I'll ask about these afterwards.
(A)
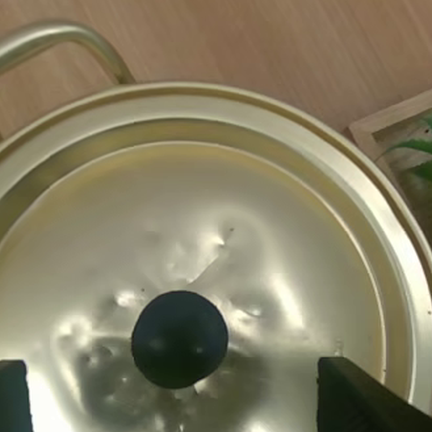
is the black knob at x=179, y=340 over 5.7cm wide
No.
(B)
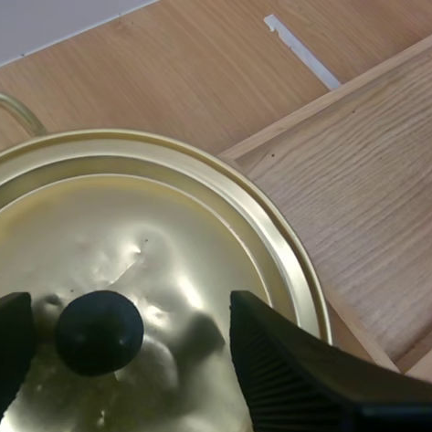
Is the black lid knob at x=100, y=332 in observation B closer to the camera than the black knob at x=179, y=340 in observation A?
Yes.
